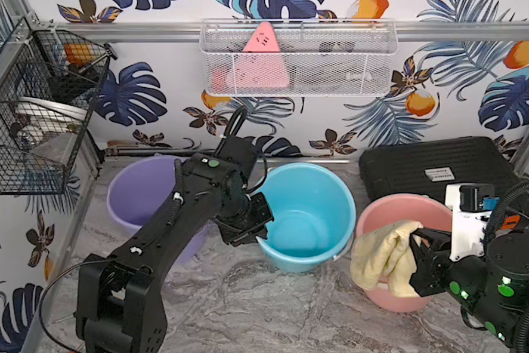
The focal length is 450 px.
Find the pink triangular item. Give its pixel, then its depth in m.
(259, 69), 0.890 m
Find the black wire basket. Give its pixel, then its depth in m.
(19, 131), 0.855 m
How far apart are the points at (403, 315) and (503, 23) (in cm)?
66.1
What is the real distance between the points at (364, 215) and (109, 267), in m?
0.526
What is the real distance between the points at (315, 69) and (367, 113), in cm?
23.9
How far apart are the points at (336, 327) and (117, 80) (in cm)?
77.1
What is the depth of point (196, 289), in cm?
99.5
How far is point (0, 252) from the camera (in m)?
0.872
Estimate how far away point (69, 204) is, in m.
1.163
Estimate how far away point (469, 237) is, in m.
0.528
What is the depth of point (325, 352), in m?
0.903
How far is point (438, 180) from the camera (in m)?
1.107
